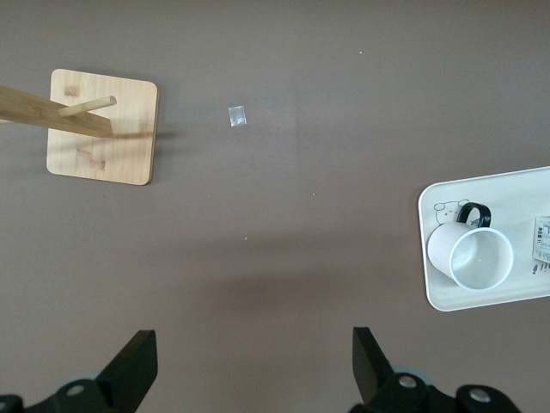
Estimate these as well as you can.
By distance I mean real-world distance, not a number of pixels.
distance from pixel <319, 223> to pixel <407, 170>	16.7 centimetres
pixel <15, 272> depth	54.4 centimetres
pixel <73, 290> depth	55.0 centimetres
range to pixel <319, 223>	54.5 centimetres
